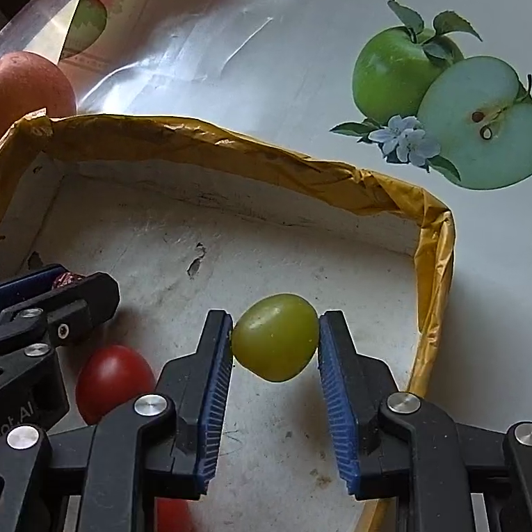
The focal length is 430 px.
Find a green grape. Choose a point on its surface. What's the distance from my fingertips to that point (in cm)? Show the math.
Where the fingertips would meet: pixel (275, 330), depth ≈ 12.9 cm
Green grape: pixel (273, 341), depth ≈ 11.1 cm
Ahead = object depth - fingertip depth = 11.1 - 12.9 = -1.8 cm
Right of the fingertips ≈ -0.1 cm
Down from the fingertips ≈ -0.2 cm
Straight-line distance = sqrt(ahead^2 + right^2 + down^2) = sqrt((-1.8)^2 + (-0.1)^2 + (-0.2)^2) = 1.8 cm
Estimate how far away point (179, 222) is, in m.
0.171
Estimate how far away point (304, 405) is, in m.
0.129
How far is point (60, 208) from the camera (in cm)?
19.0
